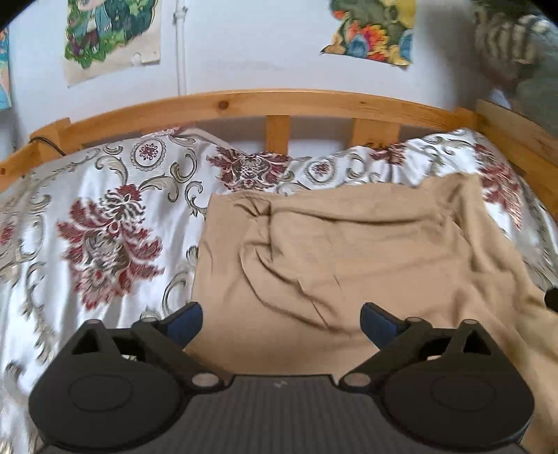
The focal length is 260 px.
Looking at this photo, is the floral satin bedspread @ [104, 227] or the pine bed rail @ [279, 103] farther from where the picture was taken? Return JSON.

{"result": "pine bed rail"}

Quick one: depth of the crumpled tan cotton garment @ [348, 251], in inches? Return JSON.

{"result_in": 11.8}

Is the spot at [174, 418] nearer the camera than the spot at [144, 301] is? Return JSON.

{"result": true}

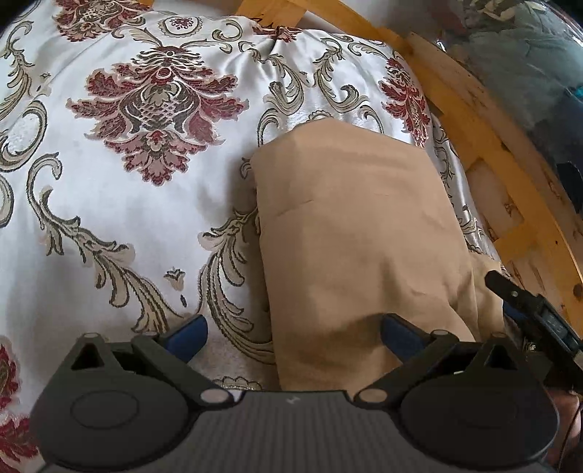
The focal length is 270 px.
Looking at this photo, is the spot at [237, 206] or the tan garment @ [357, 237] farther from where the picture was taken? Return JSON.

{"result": "spot at [237, 206]"}

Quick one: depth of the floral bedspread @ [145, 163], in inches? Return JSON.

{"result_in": 7.1}

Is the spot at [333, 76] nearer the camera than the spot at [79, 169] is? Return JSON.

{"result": false}

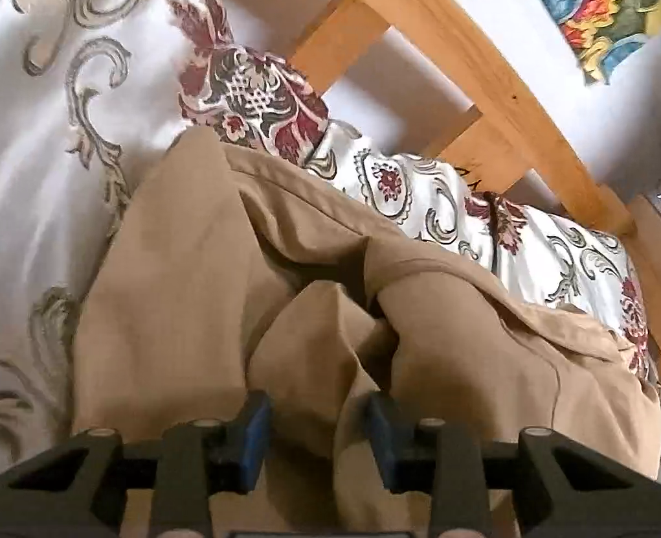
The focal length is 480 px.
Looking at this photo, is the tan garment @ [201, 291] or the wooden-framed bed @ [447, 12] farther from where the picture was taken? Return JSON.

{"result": "wooden-framed bed"}

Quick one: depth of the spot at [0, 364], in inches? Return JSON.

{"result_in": 4.9}

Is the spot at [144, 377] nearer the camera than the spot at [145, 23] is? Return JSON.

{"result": true}

